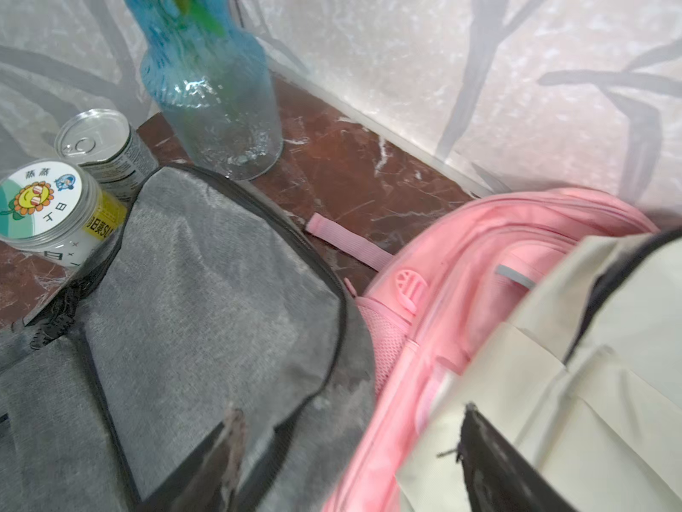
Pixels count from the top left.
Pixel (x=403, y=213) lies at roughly 359 mm from the camera.
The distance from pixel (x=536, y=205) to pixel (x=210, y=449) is 328 mm.
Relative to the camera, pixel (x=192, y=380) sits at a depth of 217 mm.
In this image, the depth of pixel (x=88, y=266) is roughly 286 mm.
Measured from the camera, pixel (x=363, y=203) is 365 mm away.
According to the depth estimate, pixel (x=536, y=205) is 285 mm from the camera.
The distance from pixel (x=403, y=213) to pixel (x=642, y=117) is 229 mm.
